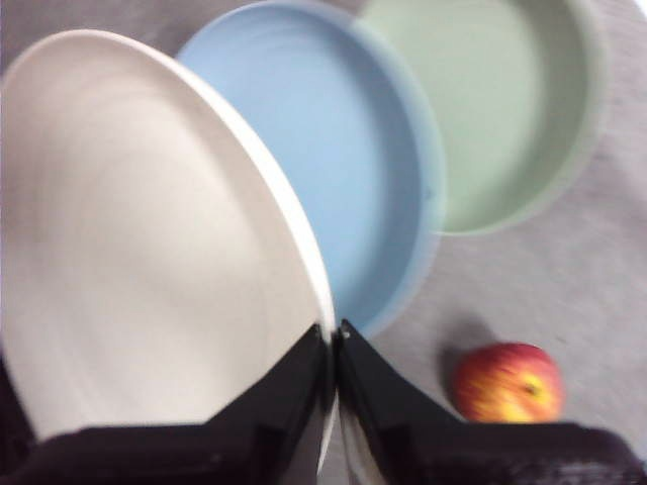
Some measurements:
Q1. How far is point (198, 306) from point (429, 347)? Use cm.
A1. 25.6 centimetres

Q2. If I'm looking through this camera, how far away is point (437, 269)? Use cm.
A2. 41.2 centimetres

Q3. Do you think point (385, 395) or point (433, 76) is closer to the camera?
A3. point (385, 395)

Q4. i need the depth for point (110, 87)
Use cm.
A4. 16.1 centimetres

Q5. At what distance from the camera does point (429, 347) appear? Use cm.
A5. 38.6 centimetres

